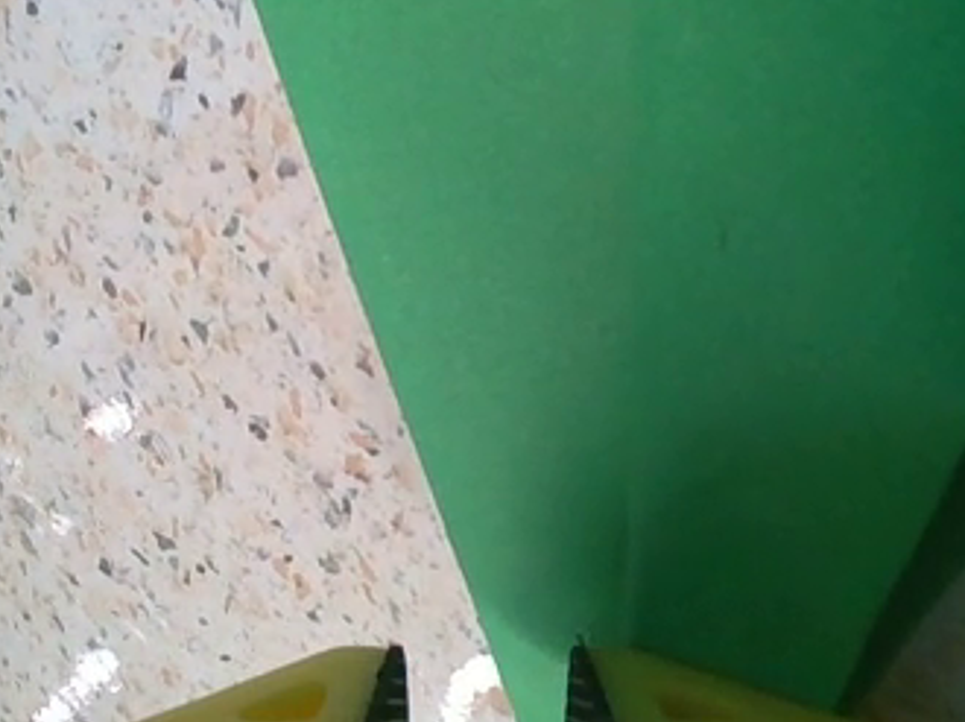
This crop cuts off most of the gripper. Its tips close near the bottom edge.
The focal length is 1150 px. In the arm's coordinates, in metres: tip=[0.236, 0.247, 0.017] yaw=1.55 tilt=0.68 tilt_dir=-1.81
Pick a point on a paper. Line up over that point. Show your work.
Paper: pixel (791, 150)
Going straight down, the gripper lands at: (563, 640)
Offset right in the image ≈ 0.018 m
Offset up in the image ≈ 0.046 m
Image right, in the arm's axes = (cos(yaw), sin(yaw)) = (cos(1.55), sin(1.55)) = (0.021, 1.000)
Image up, in the arm's axes = (-sin(yaw), cos(yaw)) = (-1.000, 0.021)
Move = offset right × image right + offset up × image up = 0.018 × (0.021, 1.000) + 0.046 × (-1.000, 0.021) = (-0.046, 0.019) m
Goal = tip + move = (0.236, 0.247) + (-0.046, 0.019) = (0.190, 0.266) m
Distance to move = √((-0.046)² + 0.019²) = 0.050 m
Lined up before moving (within 0.02 m)? 0.050 ≥ 0.02, so no
